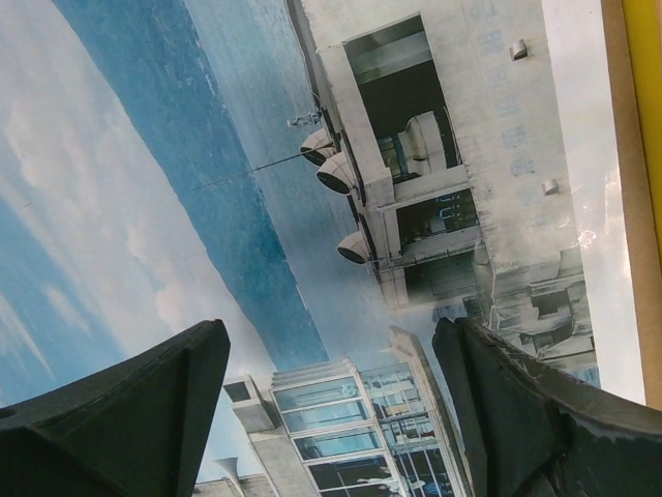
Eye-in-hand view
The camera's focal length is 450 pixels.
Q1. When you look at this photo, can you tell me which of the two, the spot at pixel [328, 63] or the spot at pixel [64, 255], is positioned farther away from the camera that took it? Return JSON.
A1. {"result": "spot at pixel [64, 255]"}

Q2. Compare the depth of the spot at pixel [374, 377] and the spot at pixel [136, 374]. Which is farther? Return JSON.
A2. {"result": "spot at pixel [374, 377]"}

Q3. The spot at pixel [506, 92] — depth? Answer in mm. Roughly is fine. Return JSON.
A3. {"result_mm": 124}

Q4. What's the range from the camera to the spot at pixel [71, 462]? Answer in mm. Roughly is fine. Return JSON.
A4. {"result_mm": 72}

